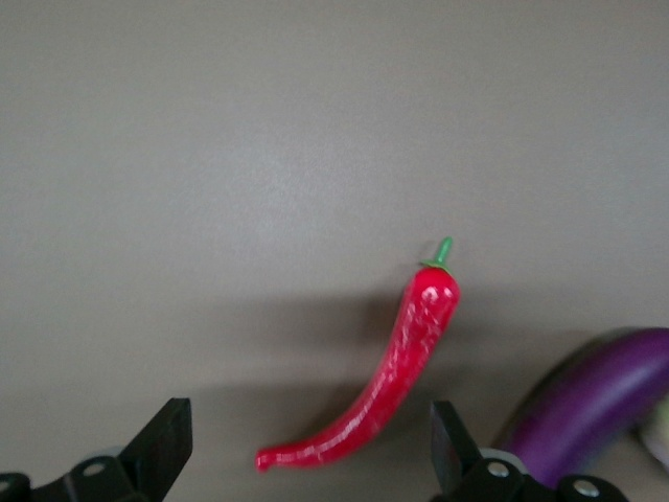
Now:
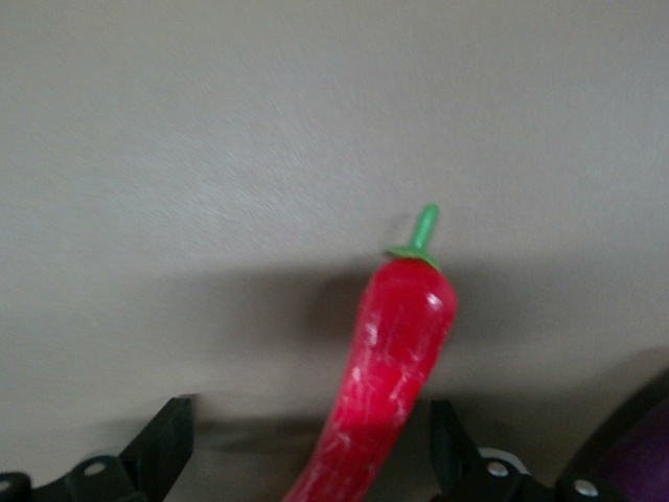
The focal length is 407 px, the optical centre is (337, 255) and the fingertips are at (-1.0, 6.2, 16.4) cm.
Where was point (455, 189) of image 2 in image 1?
[463, 228]
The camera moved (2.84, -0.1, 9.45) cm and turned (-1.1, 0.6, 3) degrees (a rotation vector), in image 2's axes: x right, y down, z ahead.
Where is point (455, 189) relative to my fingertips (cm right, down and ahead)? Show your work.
In image 1: (463, 228)
Lens distortion: small
With the camera's turn undone = (463, 228) rotated by (1.1, -0.6, -3) degrees = (457, 214)
Parallax in y = 214 - 189 = 25 px
Pixels from centre = 214 - 255 = -41 px
Depth = (focal length * move down - pixels from centre * move ahead) / parallax = (407 * (-0.1) - (-41) * 9.45) / 25 = (-40.7 - (-387.45)) / 25 = 346.75 / 25 = 13.9 cm
Right of the camera = (x - centre x) * depth / focal length = (455 - 337) * 13.9 / 407 = 4.0 cm
Down from the camera = (y - centre y) * depth / focal length = (189 - 255) * 13.9 / 407 = -2.3 cm
From the fingertips = (right, down, depth) - fingertips = (4.0, -2.3, 13.9) - (-1.0, 6.2, 16.4) = (5.0, -8.5, -2.5) cm
Would the fingertips close on that exact spot? no
